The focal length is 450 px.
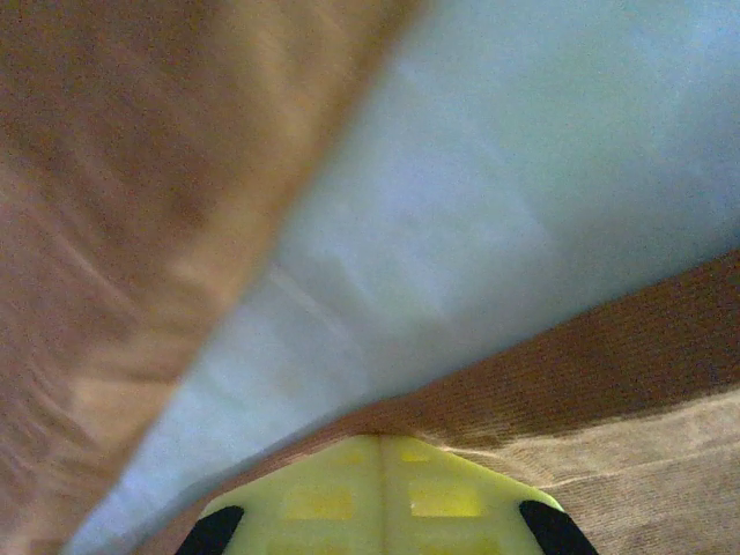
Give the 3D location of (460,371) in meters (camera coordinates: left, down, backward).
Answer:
(-0.015, 0.016, -0.077)

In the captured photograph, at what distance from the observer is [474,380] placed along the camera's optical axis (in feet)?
0.25

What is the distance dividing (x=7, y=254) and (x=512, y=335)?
10.0 centimetres

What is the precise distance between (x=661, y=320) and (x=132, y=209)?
0.08 metres

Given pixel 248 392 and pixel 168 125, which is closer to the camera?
pixel 168 125

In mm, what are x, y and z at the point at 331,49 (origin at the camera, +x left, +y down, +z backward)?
(5, -29, -56)

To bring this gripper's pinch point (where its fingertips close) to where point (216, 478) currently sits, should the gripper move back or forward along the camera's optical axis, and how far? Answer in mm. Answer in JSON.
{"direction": "forward", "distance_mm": 28}

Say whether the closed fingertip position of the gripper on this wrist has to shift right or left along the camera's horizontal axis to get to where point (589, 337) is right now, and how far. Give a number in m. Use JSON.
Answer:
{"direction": "right", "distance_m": 0.031}

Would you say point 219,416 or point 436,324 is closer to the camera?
point 436,324

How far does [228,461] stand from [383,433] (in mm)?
50

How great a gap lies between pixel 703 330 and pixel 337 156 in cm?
5.6

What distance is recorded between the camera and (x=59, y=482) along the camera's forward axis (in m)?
0.14

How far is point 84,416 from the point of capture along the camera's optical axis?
11.5cm

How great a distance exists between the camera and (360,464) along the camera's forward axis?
7.6cm

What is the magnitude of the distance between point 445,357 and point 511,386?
1.2cm

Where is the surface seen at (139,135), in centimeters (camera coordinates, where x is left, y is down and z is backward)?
(3.6, -2.2, -6.8)

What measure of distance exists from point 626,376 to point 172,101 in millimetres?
79

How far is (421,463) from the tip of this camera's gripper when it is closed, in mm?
19

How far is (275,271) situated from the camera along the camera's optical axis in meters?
0.08

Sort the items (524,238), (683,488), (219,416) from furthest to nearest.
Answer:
(219,416) → (683,488) → (524,238)

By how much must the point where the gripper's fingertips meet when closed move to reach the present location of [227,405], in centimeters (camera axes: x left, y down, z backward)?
(3.5, -0.8, -0.9)

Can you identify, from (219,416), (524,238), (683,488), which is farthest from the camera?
(219,416)

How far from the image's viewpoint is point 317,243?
0.236 feet

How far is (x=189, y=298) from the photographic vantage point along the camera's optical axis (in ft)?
0.28

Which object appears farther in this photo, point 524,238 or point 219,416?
point 219,416

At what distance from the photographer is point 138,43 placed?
6.2 centimetres

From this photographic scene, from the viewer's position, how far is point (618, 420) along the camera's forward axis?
0.07m
